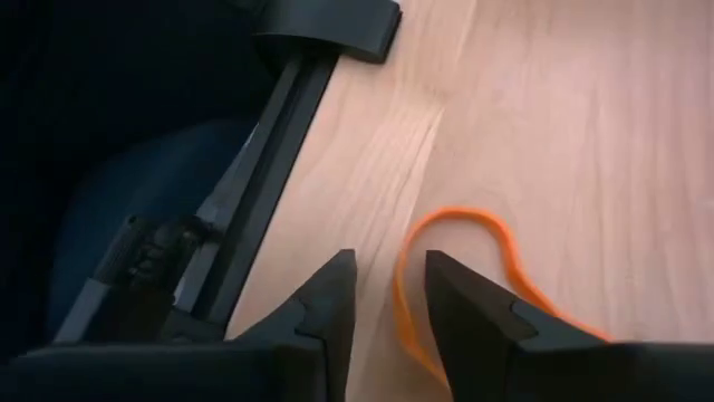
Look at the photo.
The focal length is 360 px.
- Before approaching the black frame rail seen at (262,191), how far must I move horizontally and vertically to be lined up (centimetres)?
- Left 3.8 centimetres / up 2.3 centimetres.
